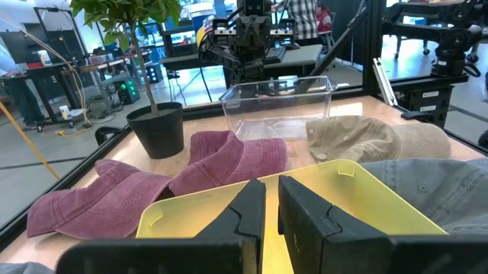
If the gripper slid straight sideways into the beige cap at (371,144), which side of the beige cap at (371,144), as the camera sees it, would take the hit, right or left? left
Which way should the camera turn, right or left, for the beige cap at (371,144) to still be visible after whatever is at the centre of the current view has left the frame? right
